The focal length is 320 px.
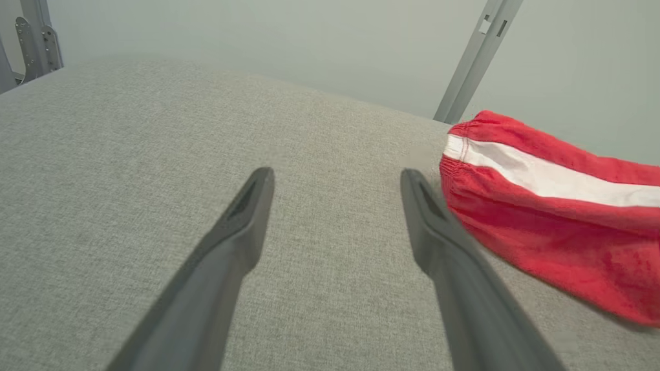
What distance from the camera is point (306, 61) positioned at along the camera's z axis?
725 mm

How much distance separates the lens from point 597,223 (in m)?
0.227

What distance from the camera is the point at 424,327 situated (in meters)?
0.203

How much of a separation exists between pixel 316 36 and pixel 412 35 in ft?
0.701

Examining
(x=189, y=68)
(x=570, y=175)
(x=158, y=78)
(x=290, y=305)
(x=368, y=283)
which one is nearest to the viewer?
(x=290, y=305)

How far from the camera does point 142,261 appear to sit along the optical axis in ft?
0.631

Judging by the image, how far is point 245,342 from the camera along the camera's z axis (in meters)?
0.175

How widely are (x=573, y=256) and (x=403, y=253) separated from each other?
0.132 metres

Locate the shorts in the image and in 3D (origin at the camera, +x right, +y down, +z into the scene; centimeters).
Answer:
[560,223], at (17.5, 2.9, 23.9)

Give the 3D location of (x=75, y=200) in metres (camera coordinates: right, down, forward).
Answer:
(-0.175, 0.010, 0.212)

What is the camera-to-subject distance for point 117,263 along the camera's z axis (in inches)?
7.41

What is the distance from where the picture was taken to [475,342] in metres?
0.061

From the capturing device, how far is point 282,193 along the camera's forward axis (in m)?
0.257

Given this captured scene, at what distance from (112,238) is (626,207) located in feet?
1.155

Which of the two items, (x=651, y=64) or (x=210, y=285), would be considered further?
(x=651, y=64)

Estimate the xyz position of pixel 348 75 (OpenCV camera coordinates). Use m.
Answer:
(0.044, -0.267, 0.739)

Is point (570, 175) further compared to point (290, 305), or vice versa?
point (570, 175)

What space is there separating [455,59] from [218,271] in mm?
768
